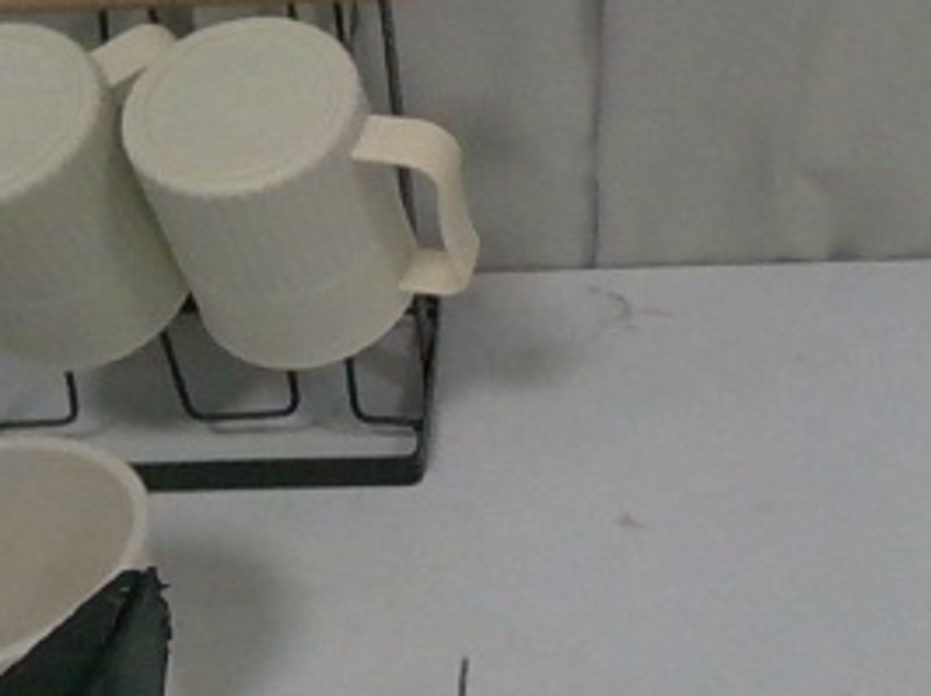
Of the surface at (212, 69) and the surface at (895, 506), the surface at (895, 506) is lower.
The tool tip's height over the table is 26.3 cm.
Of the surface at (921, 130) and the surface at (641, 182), the surface at (641, 182) is lower.
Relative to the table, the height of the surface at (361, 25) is 15.0 cm.
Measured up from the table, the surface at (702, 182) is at 4.9 cm.
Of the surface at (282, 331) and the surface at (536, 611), the surface at (282, 331) is higher.
